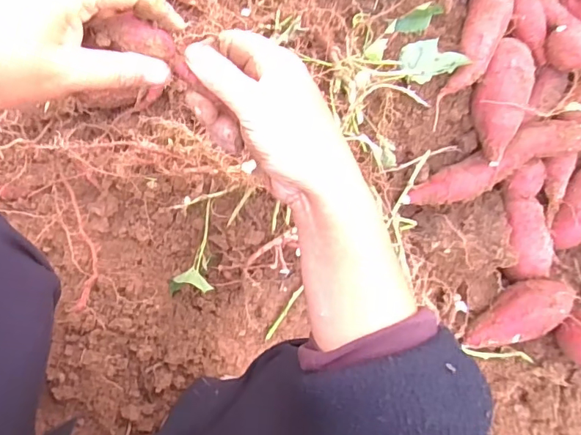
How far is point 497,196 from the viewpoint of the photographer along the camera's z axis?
78.6 centimetres

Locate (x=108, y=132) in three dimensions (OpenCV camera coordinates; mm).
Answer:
(-253, -117, 628)

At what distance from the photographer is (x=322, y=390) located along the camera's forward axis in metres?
0.30

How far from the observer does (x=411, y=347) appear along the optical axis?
300 millimetres

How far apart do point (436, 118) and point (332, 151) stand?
18.95 inches

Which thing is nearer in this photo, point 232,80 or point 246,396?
point 232,80

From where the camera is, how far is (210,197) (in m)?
0.66

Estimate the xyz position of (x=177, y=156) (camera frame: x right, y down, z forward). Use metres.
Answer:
(-0.126, -0.067, 0.508)

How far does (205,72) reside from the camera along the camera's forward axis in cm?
27.5

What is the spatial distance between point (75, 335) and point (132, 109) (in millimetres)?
303

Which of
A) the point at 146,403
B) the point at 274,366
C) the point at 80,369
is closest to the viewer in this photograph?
the point at 274,366

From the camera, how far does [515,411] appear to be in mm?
781

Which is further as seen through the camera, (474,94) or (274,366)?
(474,94)

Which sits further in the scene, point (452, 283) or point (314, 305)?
point (452, 283)

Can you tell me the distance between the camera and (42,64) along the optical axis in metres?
0.23

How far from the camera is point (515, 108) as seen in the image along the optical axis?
68.5 centimetres

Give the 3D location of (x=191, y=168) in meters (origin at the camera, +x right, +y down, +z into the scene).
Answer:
(-0.108, -0.053, 0.498)

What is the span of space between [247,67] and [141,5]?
0.07 metres

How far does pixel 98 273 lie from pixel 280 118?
1.375 ft

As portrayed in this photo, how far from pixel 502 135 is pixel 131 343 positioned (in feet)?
1.89

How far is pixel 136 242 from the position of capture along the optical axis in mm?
650

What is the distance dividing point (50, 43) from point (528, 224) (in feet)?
2.34

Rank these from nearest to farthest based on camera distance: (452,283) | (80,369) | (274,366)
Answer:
(274,366) < (80,369) < (452,283)
